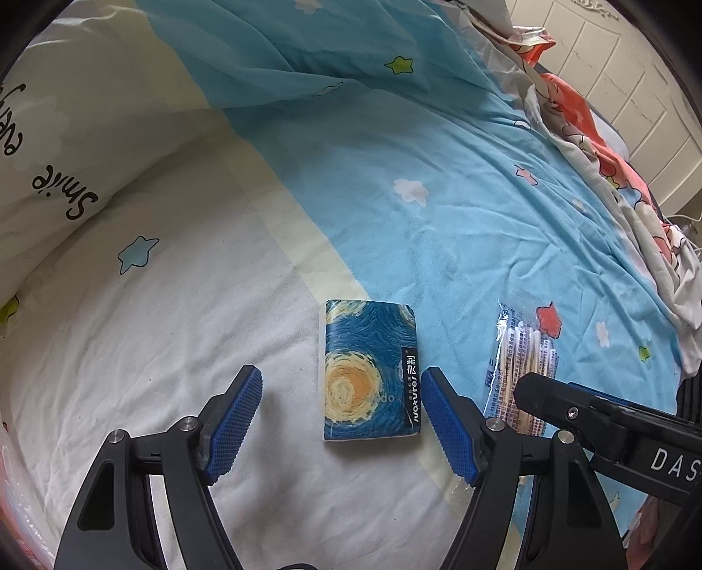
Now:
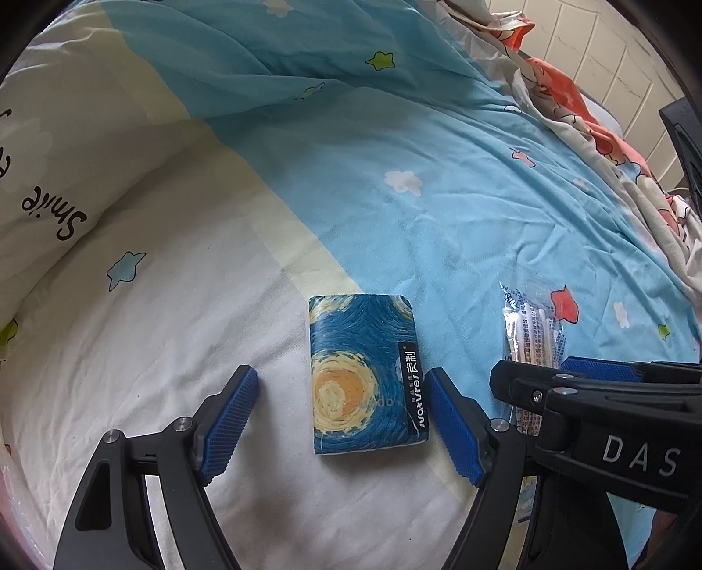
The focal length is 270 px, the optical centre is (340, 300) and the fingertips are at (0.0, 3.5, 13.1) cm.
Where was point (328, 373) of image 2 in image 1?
[340, 370]
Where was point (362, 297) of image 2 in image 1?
[374, 304]
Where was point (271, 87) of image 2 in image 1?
[289, 84]
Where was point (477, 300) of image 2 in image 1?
[468, 309]
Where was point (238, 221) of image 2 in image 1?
[251, 216]
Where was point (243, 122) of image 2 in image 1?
[259, 115]
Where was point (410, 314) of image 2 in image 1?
[413, 322]
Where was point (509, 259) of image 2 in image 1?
[501, 273]
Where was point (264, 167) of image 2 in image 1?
[278, 163]
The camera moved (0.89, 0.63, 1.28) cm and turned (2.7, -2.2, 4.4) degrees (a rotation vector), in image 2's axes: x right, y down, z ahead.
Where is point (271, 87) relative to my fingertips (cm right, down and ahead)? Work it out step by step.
In image 1: (289, 84)
Lens distortion: too large to triangulate
Estimated depth ≈ 16.1 cm
Right of the camera ≈ -5.5 cm
Down from the camera ≈ -16.9 cm
Offset = (right, down, depth) - fingertips = (-5.5, -16.9, 16.1) - (0.0, 3.5, 13.1) = (-5.5, -20.4, 3.0) cm
Between the fingers? no
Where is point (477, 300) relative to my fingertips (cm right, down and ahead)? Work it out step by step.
In image 1: (468, 309)
Lens distortion: small
With the camera's turn undone = (468, 309) rotated by (-2.7, 2.2, -4.4) degrees = (482, 312)
Shift in y = 312 - 300 = 12 px
Pixels from centre = 312 - 300 = 12 px
Depth = (focal length × move down - pixels from centre × move ahead) / shift = (270 × 0.63 - 12 × 1.28) / 12 = (170.1 - 15.36) / 12 = 154.74 / 12 = 12.9 cm
Right of the camera ≈ 7.2 cm
Down from the camera ≈ 0.0 cm
Offset = (right, down, depth) - fingertips = (7.2, 0.0, 12.9) - (0.0, 3.5, 13.1) = (7.2, -3.5, -0.2) cm
Between the fingers? no
